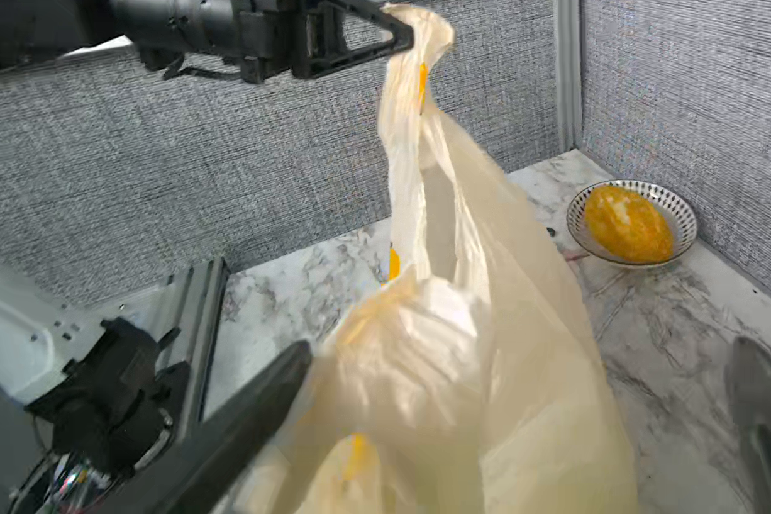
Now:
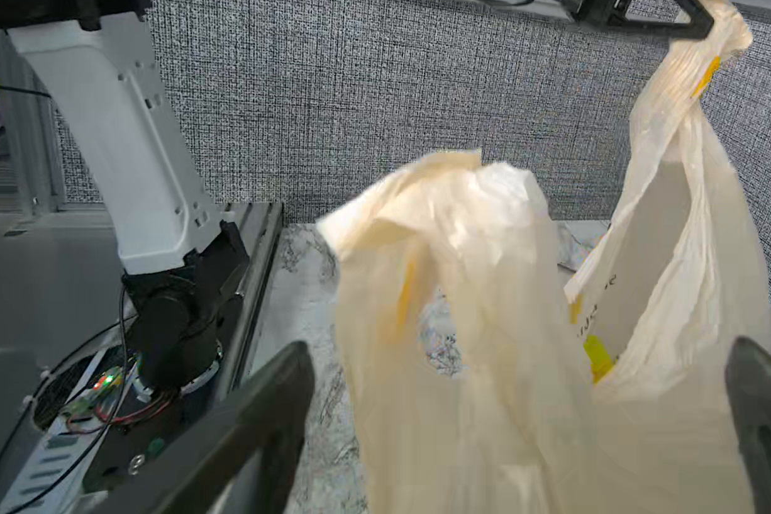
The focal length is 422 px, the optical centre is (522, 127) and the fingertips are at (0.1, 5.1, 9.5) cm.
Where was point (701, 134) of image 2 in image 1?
[443, 133]
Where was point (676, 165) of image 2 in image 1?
[434, 165]
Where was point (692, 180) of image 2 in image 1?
[448, 171]
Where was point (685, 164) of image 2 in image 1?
[440, 162]
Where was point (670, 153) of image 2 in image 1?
[425, 158]
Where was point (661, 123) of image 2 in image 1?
[405, 137]
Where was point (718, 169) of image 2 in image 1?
[471, 155]
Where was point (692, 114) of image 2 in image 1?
[428, 120]
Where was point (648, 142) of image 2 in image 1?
[401, 156]
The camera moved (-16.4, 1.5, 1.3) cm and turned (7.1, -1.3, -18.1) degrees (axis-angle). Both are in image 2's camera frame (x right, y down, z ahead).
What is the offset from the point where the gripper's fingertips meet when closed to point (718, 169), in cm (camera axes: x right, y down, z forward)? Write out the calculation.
Same point in image 1: (471, 155)
Lens distortion: small
Without the rotation = (471, 155) rotated by (-7.1, 1.3, 18.1) degrees = (465, 191)
Disparity in x = 465 - 718 = -253 px
Pixels from centre = 465 - 522 = -57 px
Depth = (focal length · move right - pixels from centre · move ahead) / disparity = (422 · (-16.4) - (-57) · 1.3) / (-253) = (-6920.8 - (-74.1)) / (-253) = -6846.7 / (-253) = 27.1 cm
Right of the camera ≈ 12.6 cm
Down from the camera ≈ 2.5 cm
From the fingertips = (right, down, depth) - fingertips = (12.6, 2.5, 27.1) - (0.1, 5.1, 9.5) = (12.5, -2.6, 17.6) cm
Between the fingers? no
